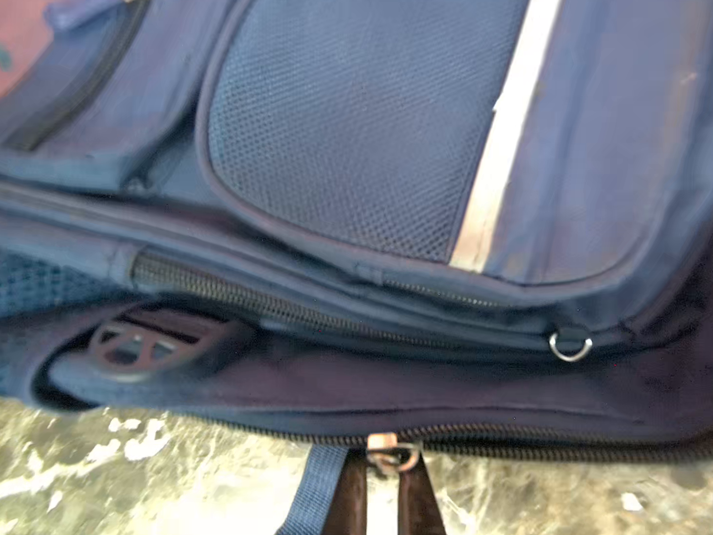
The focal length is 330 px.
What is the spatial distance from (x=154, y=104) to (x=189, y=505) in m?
0.16

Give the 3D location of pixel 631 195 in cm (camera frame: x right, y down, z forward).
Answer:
(8.5, -2.1, 9.6)

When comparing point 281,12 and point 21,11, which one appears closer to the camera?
point 281,12

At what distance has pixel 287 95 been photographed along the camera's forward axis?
104 millimetres

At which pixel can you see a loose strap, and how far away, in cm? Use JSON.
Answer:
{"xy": [305, 500], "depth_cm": 11.0}

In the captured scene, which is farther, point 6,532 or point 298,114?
point 6,532

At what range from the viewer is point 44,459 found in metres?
0.17

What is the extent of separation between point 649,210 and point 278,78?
0.12m

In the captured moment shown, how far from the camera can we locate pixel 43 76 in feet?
0.41

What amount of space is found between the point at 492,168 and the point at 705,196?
3.04 inches

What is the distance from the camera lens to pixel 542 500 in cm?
14.6

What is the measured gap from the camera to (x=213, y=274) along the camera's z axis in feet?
0.34

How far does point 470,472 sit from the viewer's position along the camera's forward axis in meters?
0.15

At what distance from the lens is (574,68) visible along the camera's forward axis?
0.347ft

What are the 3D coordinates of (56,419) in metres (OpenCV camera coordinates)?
(-0.153, 0.073, 0.177)

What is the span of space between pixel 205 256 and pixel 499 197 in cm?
9.0

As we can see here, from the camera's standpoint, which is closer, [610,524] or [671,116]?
[671,116]

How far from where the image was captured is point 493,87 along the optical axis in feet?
0.34
